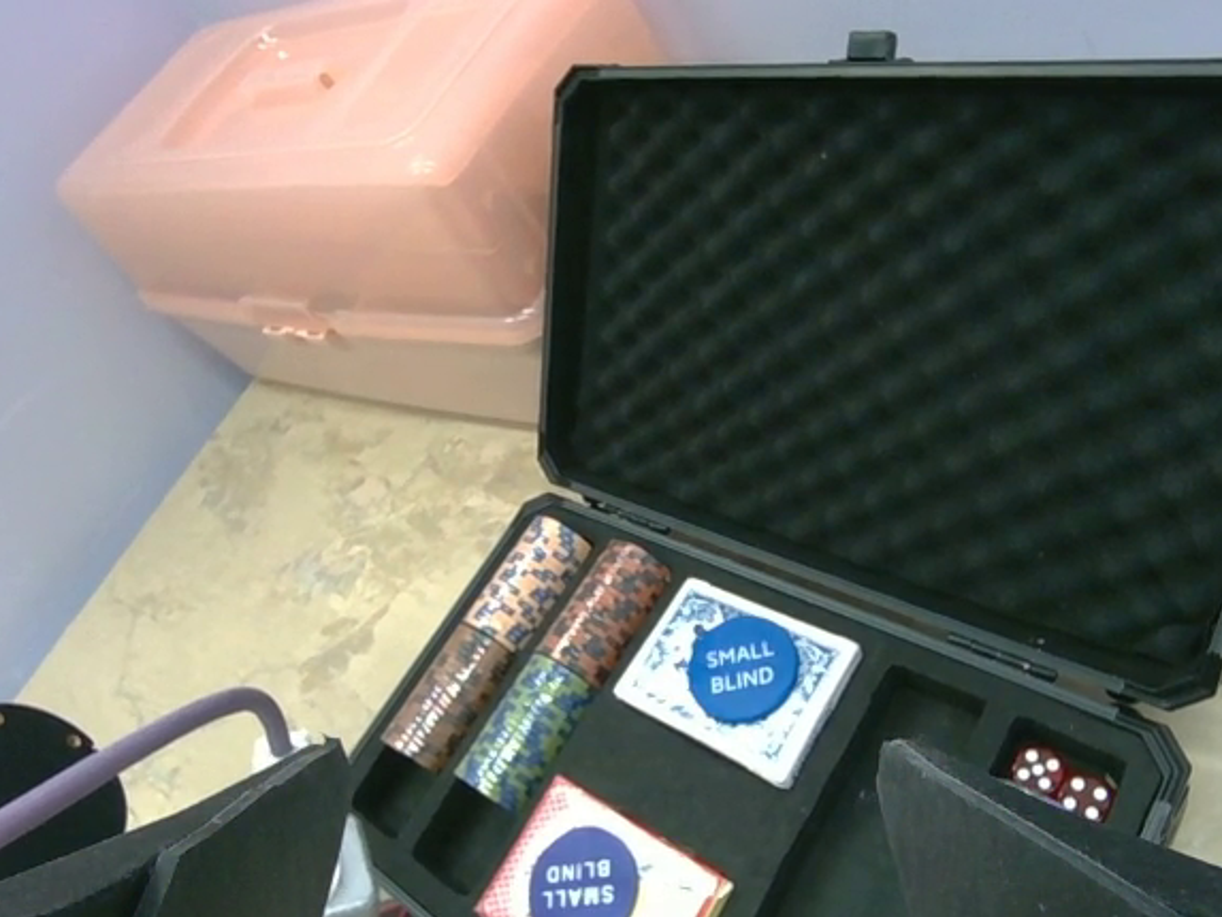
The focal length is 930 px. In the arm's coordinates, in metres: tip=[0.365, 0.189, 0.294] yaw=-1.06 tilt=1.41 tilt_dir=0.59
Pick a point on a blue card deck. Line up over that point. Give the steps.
Blue card deck: pixel (798, 732)
Spot straight below the gripper: below the picture
Offset right in the picture ≈ -0.018 m
Offset up in the picture ≈ 0.098 m
Picture right, in the arm's axes = (cos(yaw), sin(yaw)) = (cos(-1.06), sin(-1.06)) = (0.489, -0.872)
Picture up, in the arm's axes = (-sin(yaw), cos(yaw)) = (0.872, 0.489)
Move = offset right × picture right + offset up × picture up = -0.018 × (0.489, -0.872) + 0.098 × (0.872, 0.489) = (0.077, 0.064) m
Goal = tip + move = (0.365, 0.189) + (0.077, 0.064) = (0.442, 0.253) m
Distance to move = √(0.077² + 0.064²) = 0.100 m
Lined up before the move (within 0.02 m)? 0.100 ≥ 0.02, so no
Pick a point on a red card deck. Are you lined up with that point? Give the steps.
Red card deck: pixel (602, 892)
Spot straight below the gripper: below the picture
Offset right in the picture ≈ -0.103 m
Offset up in the picture ≈ 0.046 m
Picture right, in the arm's axes = (cos(yaw), sin(yaw)) = (cos(-1.06), sin(-1.06)) = (0.489, -0.872)
Picture up, in the arm's axes = (-sin(yaw), cos(yaw)) = (0.872, 0.489)
Move = offset right × picture right + offset up × picture up = -0.103 × (0.489, -0.872) + 0.046 × (0.872, 0.489) = (-0.010, 0.112) m
Goal = tip + move = (0.365, 0.189) + (-0.010, 0.112) = (0.355, 0.301) m
Distance to move = √((-0.010)² + 0.112²) = 0.112 m
Lined up (within 0.02 m)? 0.112 ≥ 0.02, so no
